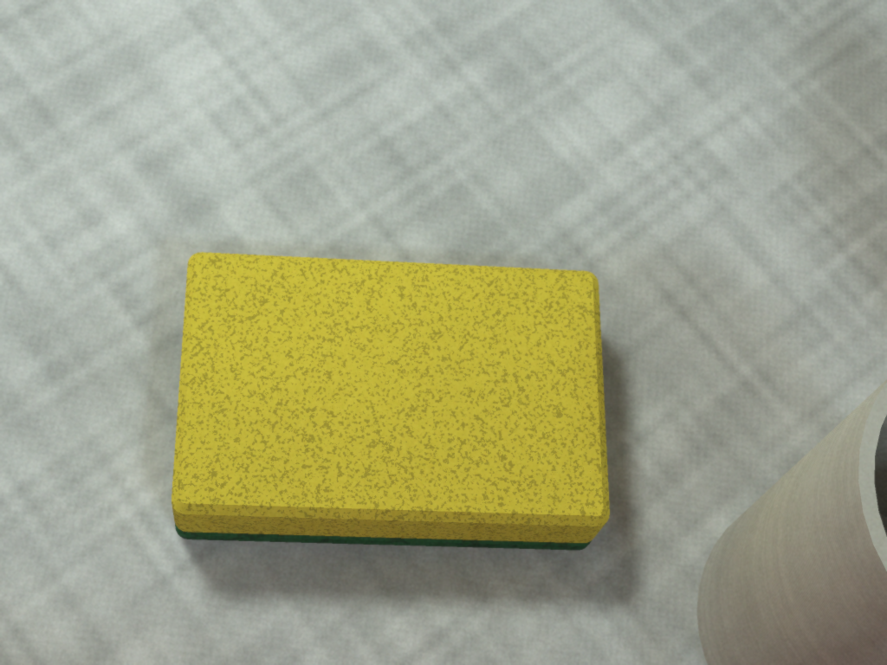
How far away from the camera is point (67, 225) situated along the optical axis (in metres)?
0.400

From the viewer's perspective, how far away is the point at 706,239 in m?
0.422

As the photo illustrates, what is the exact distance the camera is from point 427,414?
0.365 metres

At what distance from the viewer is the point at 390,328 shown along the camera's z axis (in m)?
0.372

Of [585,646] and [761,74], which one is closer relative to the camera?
[585,646]

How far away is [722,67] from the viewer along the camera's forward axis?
1.461 feet

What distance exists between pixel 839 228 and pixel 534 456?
4.95 inches

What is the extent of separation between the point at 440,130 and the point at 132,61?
88 millimetres

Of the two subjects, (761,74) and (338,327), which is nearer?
(338,327)

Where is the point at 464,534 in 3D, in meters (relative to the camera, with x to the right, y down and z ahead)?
(0.005, 0.049, 0.367)

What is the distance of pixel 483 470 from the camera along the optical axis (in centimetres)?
36.1

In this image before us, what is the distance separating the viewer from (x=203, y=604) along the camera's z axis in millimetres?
366

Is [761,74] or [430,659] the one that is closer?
[430,659]

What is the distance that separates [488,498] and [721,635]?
0.213ft

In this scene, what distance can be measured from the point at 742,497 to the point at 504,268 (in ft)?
0.283

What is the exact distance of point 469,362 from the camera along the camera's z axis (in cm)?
37.1

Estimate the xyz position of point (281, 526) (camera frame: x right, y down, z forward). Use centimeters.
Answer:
(-3.9, 4.6, 36.0)

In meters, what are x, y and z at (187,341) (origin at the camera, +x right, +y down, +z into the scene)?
(-0.062, 0.002, 0.365)

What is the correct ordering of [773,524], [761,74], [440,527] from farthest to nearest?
[761,74] → [440,527] → [773,524]

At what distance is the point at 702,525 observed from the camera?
0.389 m

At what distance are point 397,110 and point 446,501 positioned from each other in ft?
0.408

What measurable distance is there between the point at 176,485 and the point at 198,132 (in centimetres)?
11.1

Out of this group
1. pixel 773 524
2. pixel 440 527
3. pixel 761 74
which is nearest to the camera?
pixel 773 524
